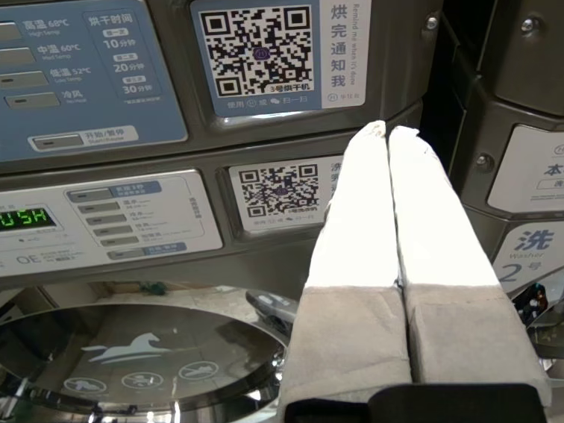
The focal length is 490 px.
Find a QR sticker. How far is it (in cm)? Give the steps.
Pixel: (260, 39)
Opposite edges: (207, 54), (313, 47)
Size in the image = √((313 - 207)² + (54 - 47)²) = 106 px
True size ≈ 6.2 cm
Distance from the camera = focal length · true size / size in the image = 490 · 6.2 / 106 = 28.7 cm
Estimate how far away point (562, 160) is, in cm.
40.6
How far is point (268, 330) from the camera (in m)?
0.597
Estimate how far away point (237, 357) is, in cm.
66.3
